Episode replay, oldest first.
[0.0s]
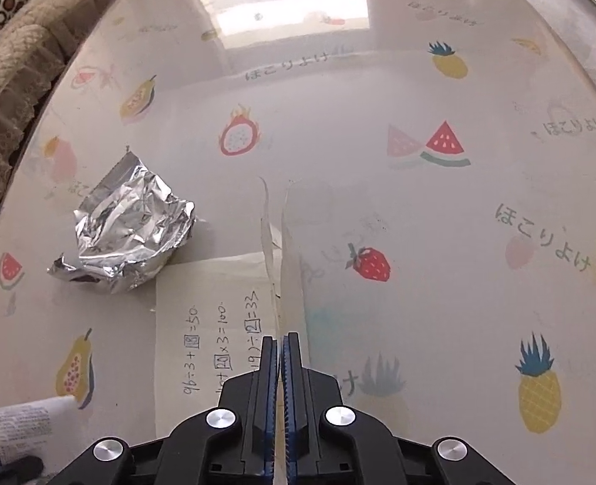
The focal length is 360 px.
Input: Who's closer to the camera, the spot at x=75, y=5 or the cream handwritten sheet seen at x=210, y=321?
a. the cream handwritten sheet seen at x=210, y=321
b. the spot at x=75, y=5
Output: a
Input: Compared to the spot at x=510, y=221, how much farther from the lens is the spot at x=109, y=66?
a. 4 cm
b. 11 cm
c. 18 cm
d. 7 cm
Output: c
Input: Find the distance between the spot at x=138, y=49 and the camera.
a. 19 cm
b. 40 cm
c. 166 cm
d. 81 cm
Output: b
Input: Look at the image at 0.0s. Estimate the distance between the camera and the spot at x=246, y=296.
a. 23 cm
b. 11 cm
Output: a
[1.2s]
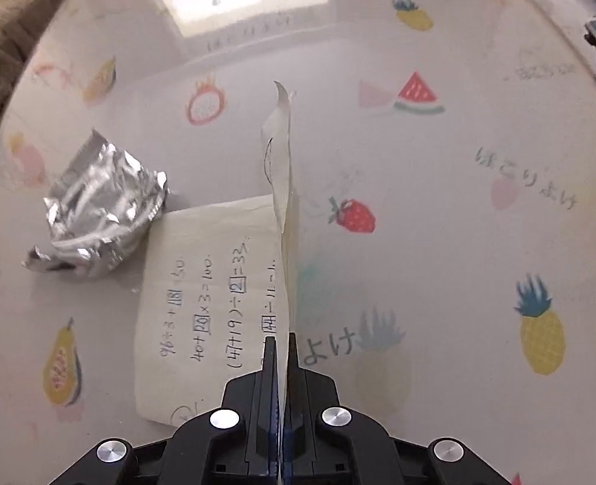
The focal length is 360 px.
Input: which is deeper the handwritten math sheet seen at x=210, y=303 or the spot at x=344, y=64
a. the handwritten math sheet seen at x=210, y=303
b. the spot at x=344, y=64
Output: b
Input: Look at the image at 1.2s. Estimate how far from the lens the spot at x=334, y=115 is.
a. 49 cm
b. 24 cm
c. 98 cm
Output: b
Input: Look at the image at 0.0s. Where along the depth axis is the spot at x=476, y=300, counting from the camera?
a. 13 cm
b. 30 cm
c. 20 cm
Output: c
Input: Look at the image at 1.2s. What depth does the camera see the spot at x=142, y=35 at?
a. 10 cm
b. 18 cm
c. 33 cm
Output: c
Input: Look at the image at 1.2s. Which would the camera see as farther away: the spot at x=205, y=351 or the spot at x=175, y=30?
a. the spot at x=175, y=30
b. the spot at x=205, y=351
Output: a
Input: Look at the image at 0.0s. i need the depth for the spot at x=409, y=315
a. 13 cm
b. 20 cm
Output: b
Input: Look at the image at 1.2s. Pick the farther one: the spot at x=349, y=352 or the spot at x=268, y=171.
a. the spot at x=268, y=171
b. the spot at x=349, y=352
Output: a
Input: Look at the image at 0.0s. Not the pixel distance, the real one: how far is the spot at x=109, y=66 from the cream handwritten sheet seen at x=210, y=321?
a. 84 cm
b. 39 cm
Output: b
